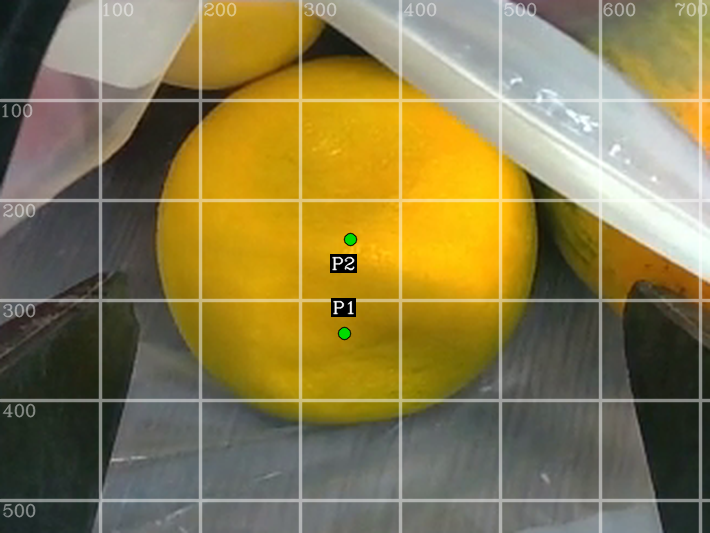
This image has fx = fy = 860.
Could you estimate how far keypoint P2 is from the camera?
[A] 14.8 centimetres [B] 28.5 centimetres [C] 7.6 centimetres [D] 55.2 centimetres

A

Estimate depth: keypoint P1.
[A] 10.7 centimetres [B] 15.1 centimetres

B

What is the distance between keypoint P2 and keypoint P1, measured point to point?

1.7 centimetres.

